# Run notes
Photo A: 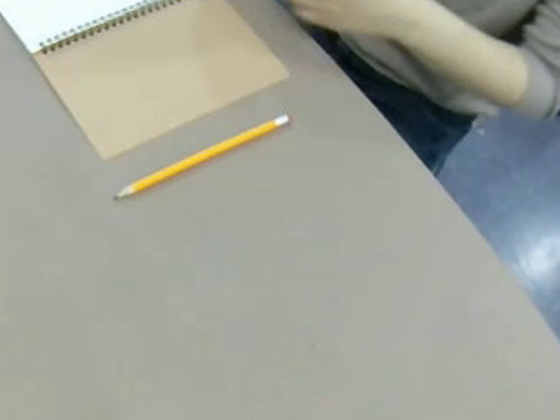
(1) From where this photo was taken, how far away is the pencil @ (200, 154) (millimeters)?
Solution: roughly 565mm
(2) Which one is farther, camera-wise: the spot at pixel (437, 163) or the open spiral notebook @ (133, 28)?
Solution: the spot at pixel (437, 163)
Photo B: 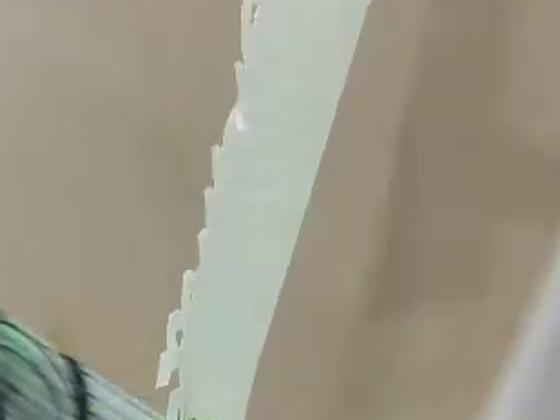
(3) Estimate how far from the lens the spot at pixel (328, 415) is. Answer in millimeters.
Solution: roughly 405mm
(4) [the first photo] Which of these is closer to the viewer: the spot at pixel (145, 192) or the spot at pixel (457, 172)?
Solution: the spot at pixel (145, 192)
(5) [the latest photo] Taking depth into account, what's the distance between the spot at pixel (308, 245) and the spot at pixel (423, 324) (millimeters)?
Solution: roughly 80mm
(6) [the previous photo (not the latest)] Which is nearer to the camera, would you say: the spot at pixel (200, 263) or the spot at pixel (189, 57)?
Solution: the spot at pixel (200, 263)
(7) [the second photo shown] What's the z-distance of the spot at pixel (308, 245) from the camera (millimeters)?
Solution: roughly 380mm
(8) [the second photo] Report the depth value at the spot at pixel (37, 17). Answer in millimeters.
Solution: roughly 448mm
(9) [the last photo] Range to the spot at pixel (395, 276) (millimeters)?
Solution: roughly 354mm
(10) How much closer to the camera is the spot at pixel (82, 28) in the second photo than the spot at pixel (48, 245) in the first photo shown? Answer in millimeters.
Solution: 71mm
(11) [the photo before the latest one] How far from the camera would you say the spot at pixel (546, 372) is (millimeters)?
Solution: roughly 548mm
